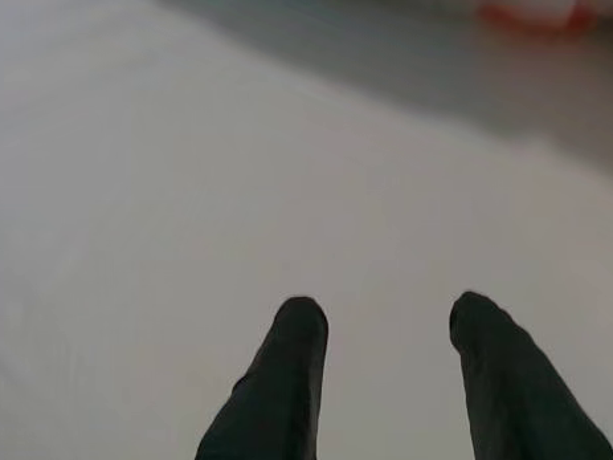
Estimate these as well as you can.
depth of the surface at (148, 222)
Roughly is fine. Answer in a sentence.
It's about 30 cm away.
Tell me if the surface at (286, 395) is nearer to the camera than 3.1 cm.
no
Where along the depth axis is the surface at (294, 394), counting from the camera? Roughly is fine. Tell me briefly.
Estimated at 7 cm.
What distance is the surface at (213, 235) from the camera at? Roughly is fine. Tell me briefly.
29 cm.
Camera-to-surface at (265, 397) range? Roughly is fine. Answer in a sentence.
It's about 7 cm away.
